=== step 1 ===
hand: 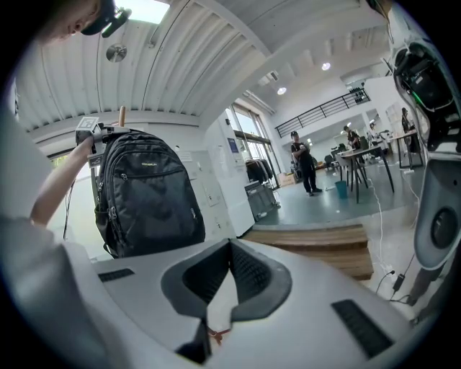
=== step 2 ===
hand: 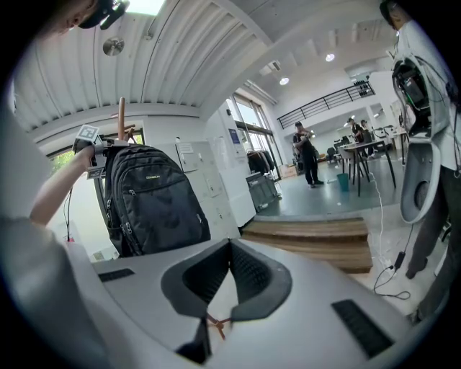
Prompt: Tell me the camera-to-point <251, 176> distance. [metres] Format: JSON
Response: {"result_m": 2.38}

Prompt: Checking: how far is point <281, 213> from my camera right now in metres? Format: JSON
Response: {"result_m": 1.83}

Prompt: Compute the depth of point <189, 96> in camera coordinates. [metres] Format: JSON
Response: {"result_m": 1.67}

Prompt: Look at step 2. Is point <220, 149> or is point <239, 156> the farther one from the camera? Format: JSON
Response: {"result": "point <239, 156>"}

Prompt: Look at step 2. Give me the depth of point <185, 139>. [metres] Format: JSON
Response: {"result_m": 1.92}

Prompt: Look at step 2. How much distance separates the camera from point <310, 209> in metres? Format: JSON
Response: {"result_m": 1.51}

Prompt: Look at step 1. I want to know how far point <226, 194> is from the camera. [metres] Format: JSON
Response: {"result_m": 1.84}

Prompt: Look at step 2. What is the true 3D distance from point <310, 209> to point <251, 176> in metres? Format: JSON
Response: {"result_m": 1.35}

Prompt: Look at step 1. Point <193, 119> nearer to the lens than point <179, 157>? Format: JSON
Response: {"result": false}

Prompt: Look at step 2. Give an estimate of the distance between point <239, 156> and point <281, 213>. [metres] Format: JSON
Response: {"result_m": 1.82}

